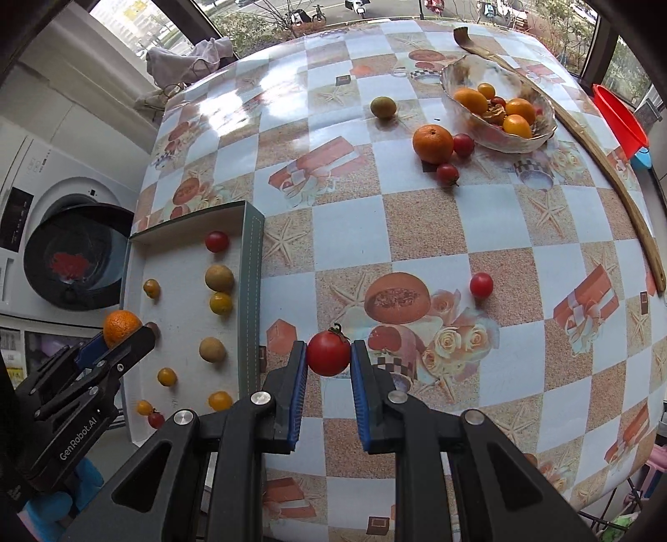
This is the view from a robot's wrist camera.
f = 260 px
Prompt: What's the z-distance of the spot at (x=354, y=282) from the camera? Spell it out.
Response: twenty-one centimetres

Prompt: Estimate the distance between the camera and the spot at (x=425, y=349). Spell it out.
Response: nineteen centimetres

Prompt: I'd like the distance from the camera to the spot at (x=144, y=393). Spell it out.
Response: twenty-six centimetres

Prompt: How far are the spot at (x=154, y=292) and the spot at (x=425, y=349) from each other? Spell it out.
Response: thirty centimetres

Prompt: Camera-to-spot at (x=332, y=381) range? Spell it out.
Response: twenty centimetres

Prompt: In terms of distance to the camera, which is greater: the spot at (x=222, y=107) or the spot at (x=352, y=65)?
Response: the spot at (x=222, y=107)

